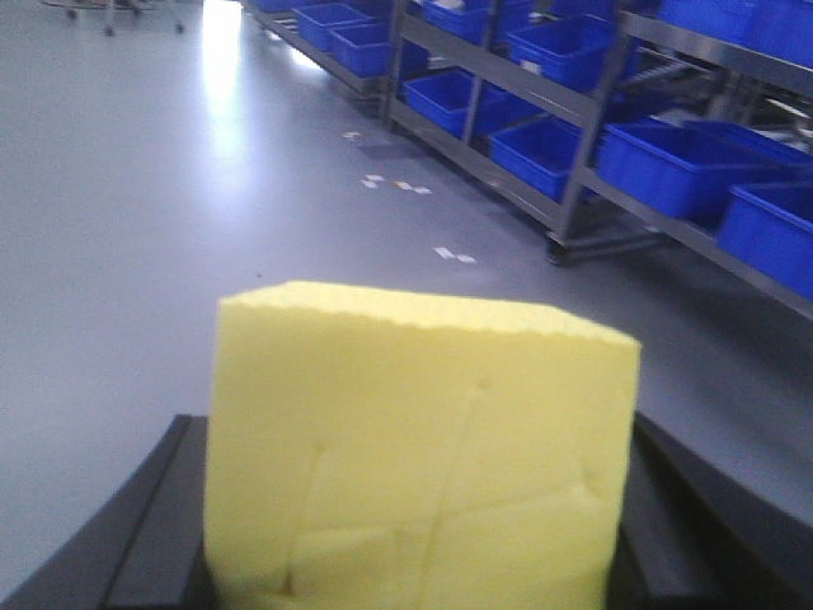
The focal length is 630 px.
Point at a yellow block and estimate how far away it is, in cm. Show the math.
Position in the image: (426, 450)
Opposite edges: (209, 440), (627, 474)
Span in pixels = √((627 - 209)² + (474 - 440)²) = 419 px
True span ≈ 5.8 cm
Distance = focal length × true span / span in pixels = 630 × 5.8 / 419 = 8.7 cm
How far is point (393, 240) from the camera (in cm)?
229.9
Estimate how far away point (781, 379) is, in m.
1.820
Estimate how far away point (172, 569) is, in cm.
7.7
